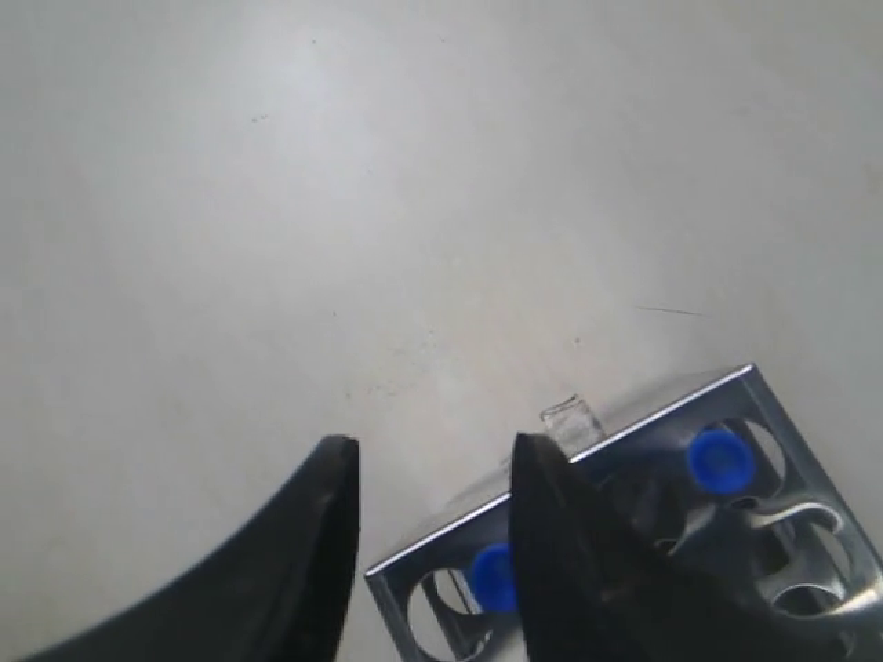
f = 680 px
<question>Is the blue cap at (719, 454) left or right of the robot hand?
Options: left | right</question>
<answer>right</answer>
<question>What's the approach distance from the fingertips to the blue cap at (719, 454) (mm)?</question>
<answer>10 mm</answer>
